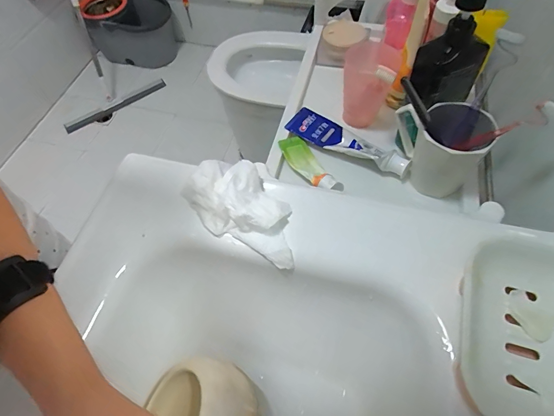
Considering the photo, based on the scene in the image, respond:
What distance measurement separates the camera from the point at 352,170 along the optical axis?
1.745ft

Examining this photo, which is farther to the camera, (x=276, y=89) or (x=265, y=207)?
(x=276, y=89)

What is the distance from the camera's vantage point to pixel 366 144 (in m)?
0.53

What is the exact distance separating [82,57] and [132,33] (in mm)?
296

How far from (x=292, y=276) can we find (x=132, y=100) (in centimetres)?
160.5

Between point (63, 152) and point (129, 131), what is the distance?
291 millimetres

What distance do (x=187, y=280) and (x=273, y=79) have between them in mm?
998

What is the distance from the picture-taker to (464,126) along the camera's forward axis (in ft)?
1.53

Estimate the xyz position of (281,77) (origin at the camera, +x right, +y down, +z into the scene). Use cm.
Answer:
(1.6, -45.1, 122.2)

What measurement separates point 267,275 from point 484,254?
199 millimetres

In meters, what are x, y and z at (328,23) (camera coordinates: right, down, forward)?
(0.098, -0.352, 0.674)

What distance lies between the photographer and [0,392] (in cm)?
28.8

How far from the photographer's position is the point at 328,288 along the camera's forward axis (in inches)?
13.78

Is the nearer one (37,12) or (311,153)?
(311,153)

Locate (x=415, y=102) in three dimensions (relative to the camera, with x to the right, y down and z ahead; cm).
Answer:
(15.7, -12.0, 39.9)

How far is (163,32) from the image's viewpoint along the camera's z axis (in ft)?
5.54

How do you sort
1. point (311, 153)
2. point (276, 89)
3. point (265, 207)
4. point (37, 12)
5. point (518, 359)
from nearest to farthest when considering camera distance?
point (518, 359) < point (265, 207) < point (311, 153) < point (276, 89) < point (37, 12)

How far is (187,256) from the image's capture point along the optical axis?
1.238ft

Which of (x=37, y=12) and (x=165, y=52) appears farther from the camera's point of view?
(x=165, y=52)

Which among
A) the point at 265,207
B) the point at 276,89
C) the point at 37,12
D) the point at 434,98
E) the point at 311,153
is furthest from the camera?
the point at 37,12

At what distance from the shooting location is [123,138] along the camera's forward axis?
163.3 centimetres

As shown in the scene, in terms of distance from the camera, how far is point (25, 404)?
0.947 feet

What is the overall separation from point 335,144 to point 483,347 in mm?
338
